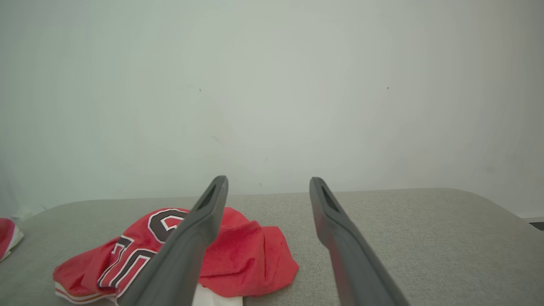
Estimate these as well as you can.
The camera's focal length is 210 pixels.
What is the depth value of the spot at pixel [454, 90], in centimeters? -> 55.5 centimeters
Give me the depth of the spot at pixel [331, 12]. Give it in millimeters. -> 533 millimeters
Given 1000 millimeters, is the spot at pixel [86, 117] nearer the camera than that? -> yes
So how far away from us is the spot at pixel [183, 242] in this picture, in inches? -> 2.8 inches
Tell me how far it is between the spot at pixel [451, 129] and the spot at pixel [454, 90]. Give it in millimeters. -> 111 millimeters
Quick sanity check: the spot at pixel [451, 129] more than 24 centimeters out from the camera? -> yes
